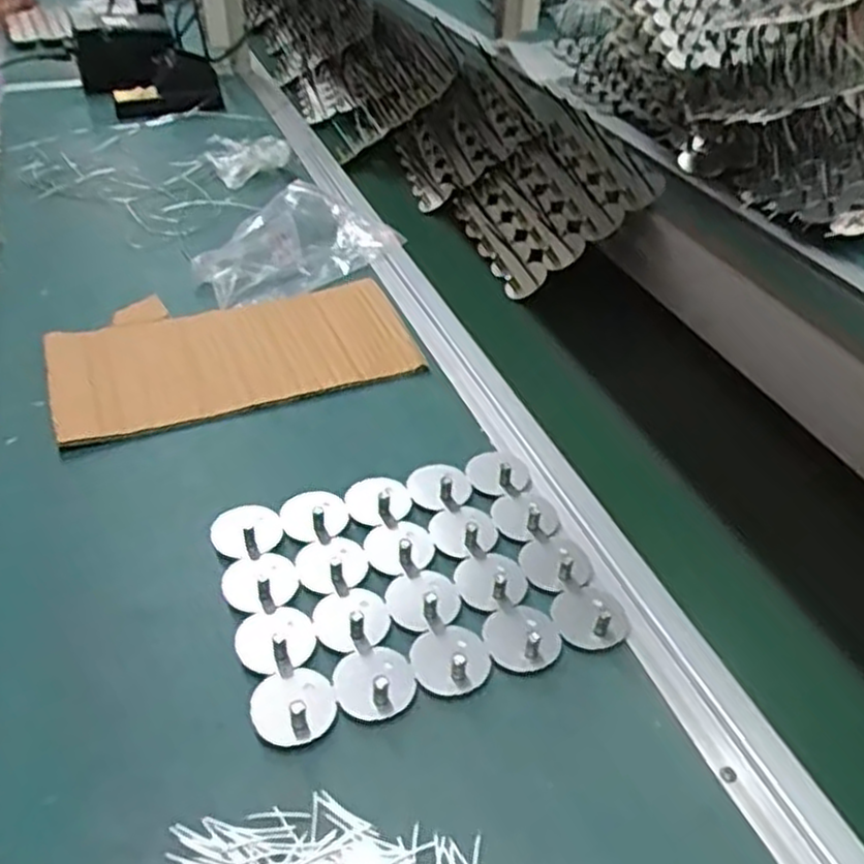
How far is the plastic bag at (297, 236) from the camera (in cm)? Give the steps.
Edge pixels: (220, 308), (365, 216)
Physical size ≈ 17.5 cm
Size in pixels = √((365 − 220)² + (308 − 216)²) = 172 px
Focal length ≈ 800 px
Depth = focal length × physical size ÷ size in pixels = 800 × 17.5 ÷ 172 = 81.4 cm
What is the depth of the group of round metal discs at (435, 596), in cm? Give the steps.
Edge pixels: (235, 648), (590, 559)
Physical size ≈ 22.8 cm
Size in pixels = √((590 − 235)² + (648 − 559)²) = 366 px
Depth = focal length × physical size ÷ size in pixels = 800 × 22.8 ÷ 366 = 49.8 cm
